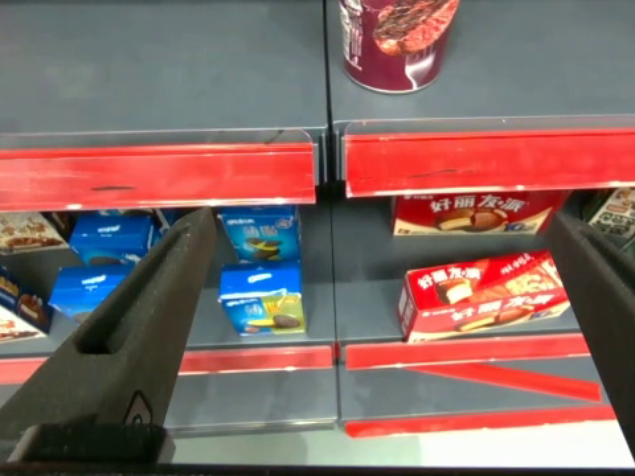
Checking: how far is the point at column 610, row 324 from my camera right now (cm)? 8.8cm
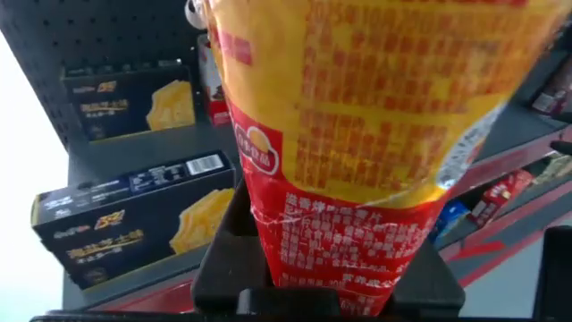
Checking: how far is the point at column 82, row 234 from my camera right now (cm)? 25.3cm
